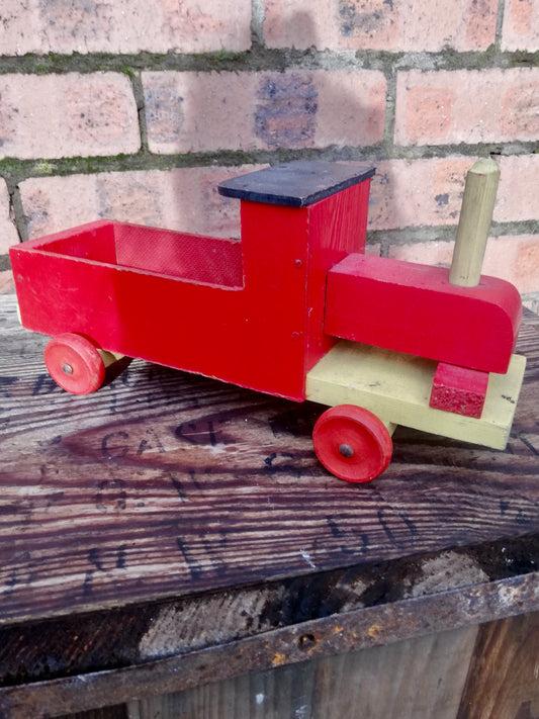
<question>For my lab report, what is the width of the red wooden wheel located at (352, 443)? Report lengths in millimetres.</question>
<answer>About 53 mm.</answer>
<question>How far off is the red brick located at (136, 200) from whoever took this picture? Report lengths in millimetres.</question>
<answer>About 828 mm.</answer>
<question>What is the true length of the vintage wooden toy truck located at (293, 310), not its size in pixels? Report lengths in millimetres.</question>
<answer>About 336 mm.</answer>
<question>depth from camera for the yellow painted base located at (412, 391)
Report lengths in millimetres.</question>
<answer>About 581 mm.</answer>
